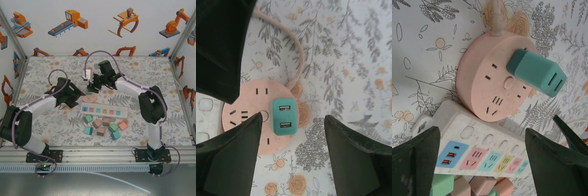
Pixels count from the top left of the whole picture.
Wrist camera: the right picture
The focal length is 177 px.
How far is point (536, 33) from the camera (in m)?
0.23
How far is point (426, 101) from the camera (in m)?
0.18
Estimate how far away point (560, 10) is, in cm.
23.5
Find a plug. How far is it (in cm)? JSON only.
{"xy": [536, 72], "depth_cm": 15.6}
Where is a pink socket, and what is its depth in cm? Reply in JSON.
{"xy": [493, 85], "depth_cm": 18.3}
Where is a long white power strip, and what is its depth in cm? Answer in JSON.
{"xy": [473, 135], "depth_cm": 20.1}
